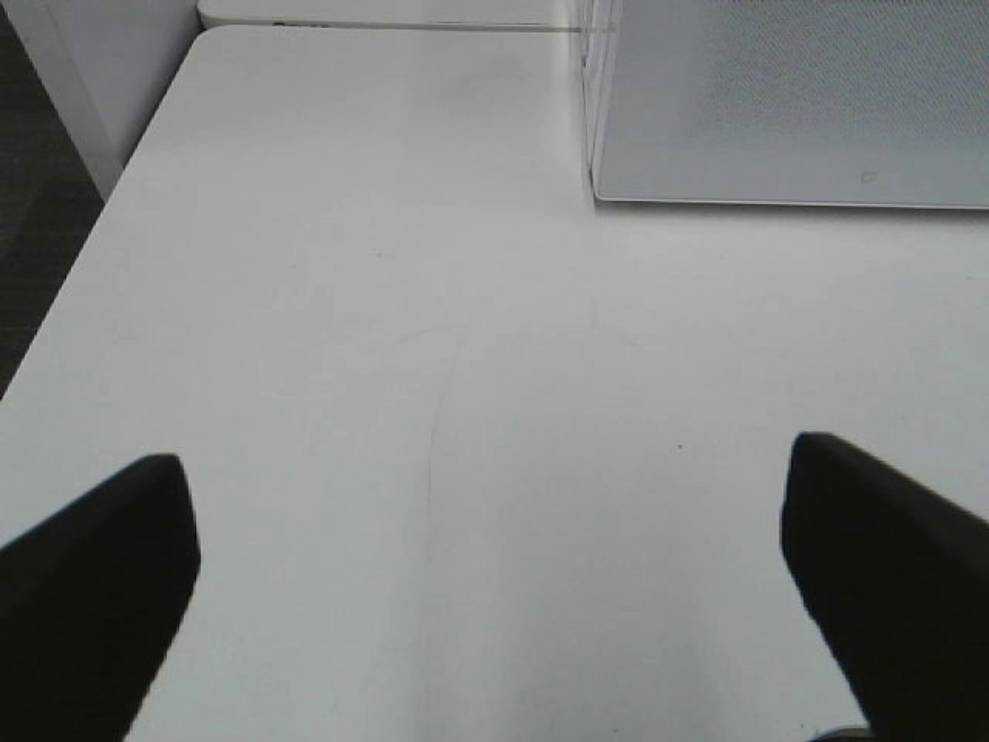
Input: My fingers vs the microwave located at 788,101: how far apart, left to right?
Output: 7.5 inches right
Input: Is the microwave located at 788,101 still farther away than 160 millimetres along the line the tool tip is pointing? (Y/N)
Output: Y
